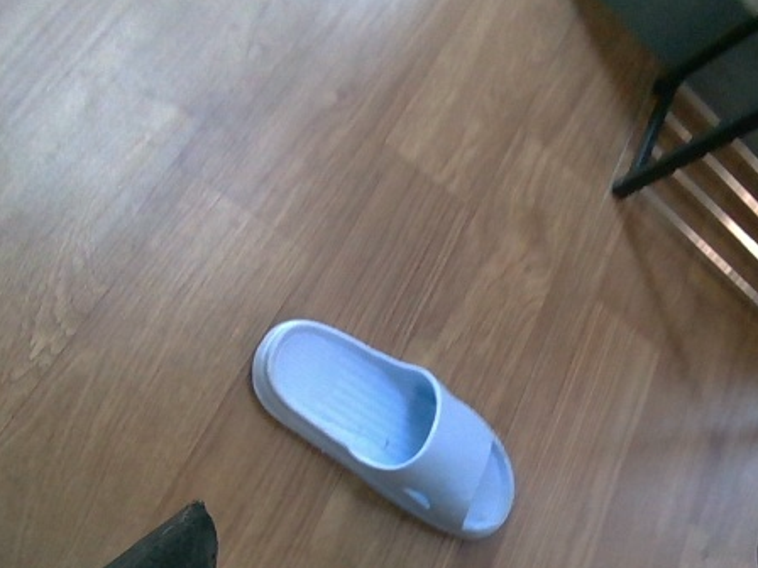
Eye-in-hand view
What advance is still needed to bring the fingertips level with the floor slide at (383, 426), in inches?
14.6
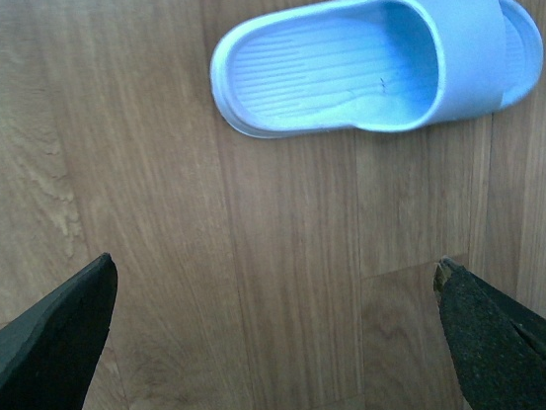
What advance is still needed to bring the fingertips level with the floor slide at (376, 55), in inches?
8.3
